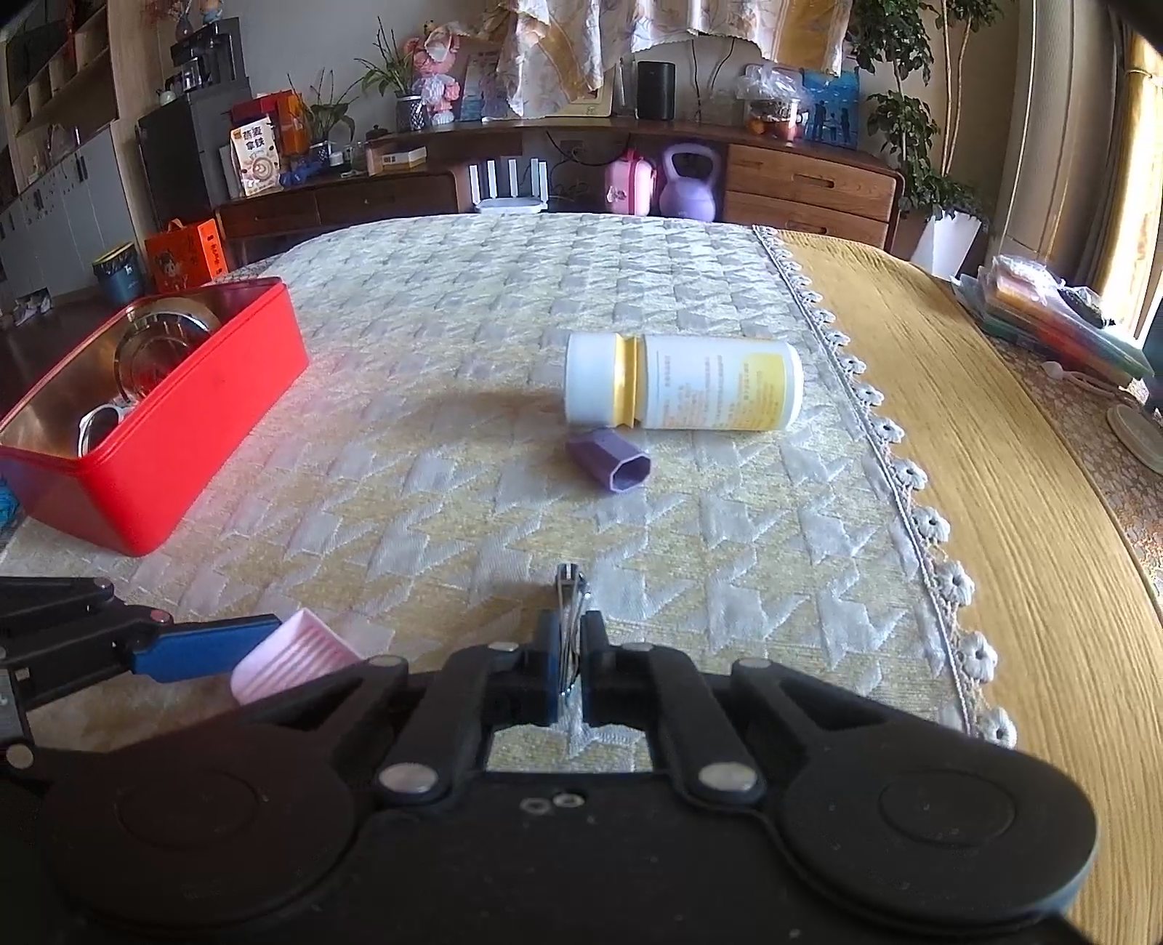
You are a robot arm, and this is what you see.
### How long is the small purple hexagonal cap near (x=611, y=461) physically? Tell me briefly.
Around 3.3 cm long.

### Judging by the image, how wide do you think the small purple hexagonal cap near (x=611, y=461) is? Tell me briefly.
About 2.2 cm across.

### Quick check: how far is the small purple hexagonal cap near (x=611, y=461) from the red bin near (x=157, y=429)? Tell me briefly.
roughly 21.6 cm

